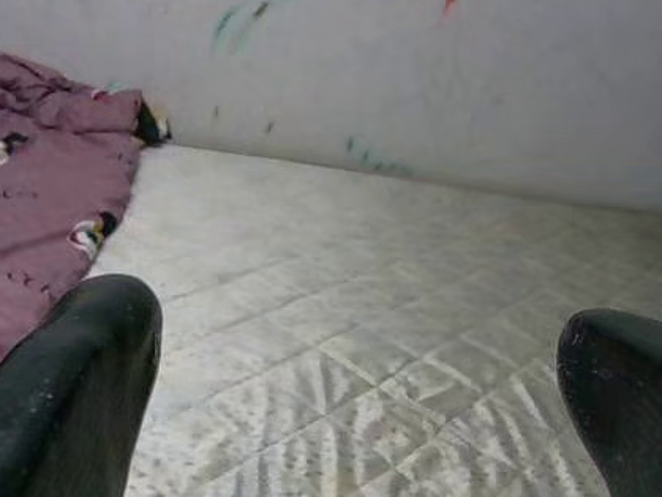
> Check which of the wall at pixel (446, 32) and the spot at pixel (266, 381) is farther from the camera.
the wall at pixel (446, 32)
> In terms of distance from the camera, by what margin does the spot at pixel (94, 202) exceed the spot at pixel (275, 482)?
0.4 m
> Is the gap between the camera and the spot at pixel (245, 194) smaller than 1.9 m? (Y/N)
Y
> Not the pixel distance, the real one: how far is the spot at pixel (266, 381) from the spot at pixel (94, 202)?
0.4 m
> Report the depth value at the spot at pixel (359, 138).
1.4 m
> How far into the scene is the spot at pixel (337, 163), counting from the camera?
1.4 m
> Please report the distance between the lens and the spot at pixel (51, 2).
1.3 m
